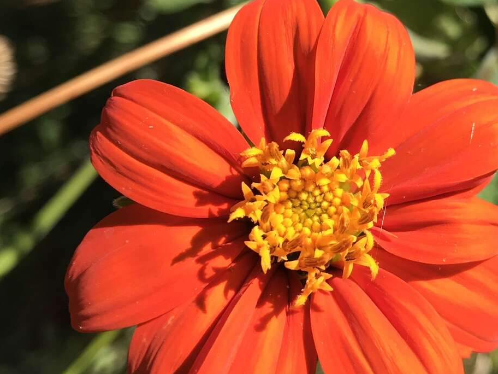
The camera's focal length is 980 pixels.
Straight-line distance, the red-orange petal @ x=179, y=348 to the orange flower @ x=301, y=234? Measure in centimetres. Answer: 2.3
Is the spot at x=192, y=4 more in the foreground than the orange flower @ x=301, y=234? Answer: No
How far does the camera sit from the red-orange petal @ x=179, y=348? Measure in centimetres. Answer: 12.9
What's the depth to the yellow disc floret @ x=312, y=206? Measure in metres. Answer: 0.139
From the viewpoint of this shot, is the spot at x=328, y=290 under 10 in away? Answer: Yes
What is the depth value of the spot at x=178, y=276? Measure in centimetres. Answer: 13.2
